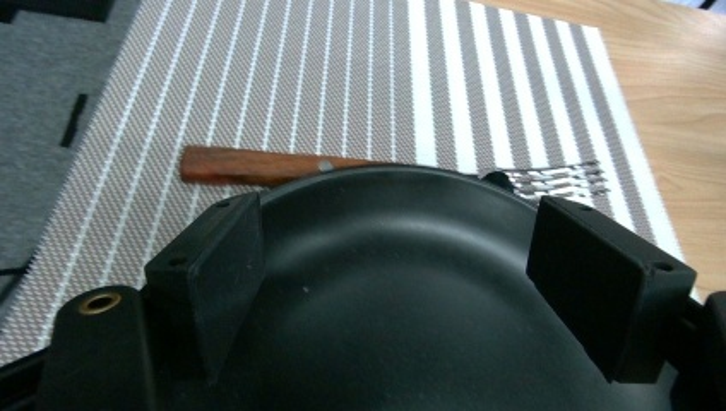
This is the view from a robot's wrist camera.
1. i need the depth for the spot at (252, 370)
I need it in cm.
11.5 centimetres
2. distance from the wooden-handled fork at (257, 163) to the spot at (322, 233) in cm?
4.4 centimetres
3. distance camera the wooden-handled fork at (257, 163)
I need it in cm.
16.1 centimetres
4. How far off is the spot at (52, 33) from the spot at (548, 28) in cm?
114.9 centimetres
5. How far is the spot at (519, 21) to the spot at (93, 237) in cm?
28.7 centimetres
6. Tell me how far it is between the spot at (252, 370) and the spot at (249, 139). I need it in cm.
10.7 centimetres
7. In this picture, how far from the camera is the spot at (249, 139) in cm?
17.9 centimetres
